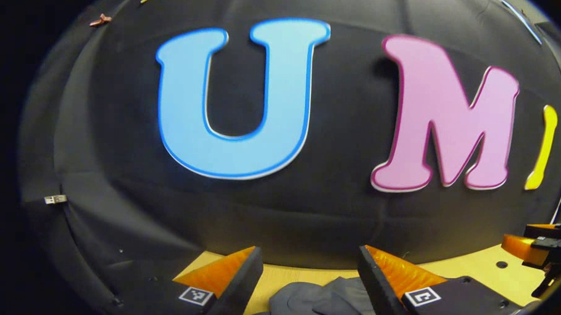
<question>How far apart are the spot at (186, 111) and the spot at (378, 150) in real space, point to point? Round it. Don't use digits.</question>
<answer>Thirteen inches.</answer>
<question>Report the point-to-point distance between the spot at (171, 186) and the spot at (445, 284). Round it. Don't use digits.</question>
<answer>Nineteen inches.</answer>
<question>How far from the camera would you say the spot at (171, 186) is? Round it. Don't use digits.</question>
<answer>Sixteen inches.</answer>
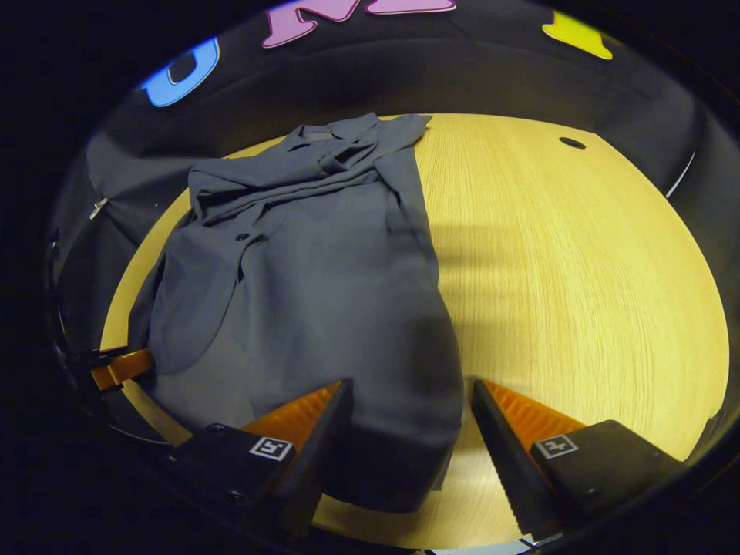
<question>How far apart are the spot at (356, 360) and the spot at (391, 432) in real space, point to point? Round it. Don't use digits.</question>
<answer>Two inches.</answer>
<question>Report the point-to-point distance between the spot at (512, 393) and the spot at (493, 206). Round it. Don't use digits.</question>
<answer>Eight inches.</answer>
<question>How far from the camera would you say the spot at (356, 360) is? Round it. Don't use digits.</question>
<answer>Six inches.</answer>
